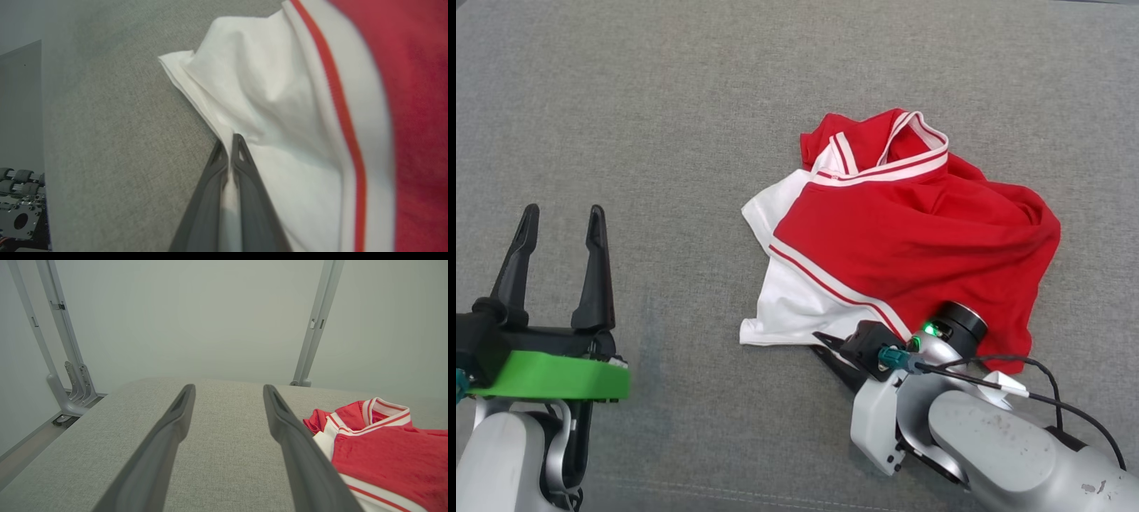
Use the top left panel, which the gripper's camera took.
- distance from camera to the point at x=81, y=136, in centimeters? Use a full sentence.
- The camera sees the point at x=81, y=136 at a depth of 11.1 cm.
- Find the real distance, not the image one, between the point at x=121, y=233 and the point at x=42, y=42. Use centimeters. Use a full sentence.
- The point at x=121, y=233 and the point at x=42, y=42 sit about 19.3 cm from each other.
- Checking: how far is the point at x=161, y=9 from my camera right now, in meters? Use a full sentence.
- Measured from the camera, the point at x=161, y=9 is 0.149 m away.
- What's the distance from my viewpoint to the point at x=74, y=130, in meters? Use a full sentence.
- The range from the camera to the point at x=74, y=130 is 0.115 m.
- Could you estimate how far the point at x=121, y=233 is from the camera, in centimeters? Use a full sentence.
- From the lens, the point at x=121, y=233 is about 8.4 cm away.
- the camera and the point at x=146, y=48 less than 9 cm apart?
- nope
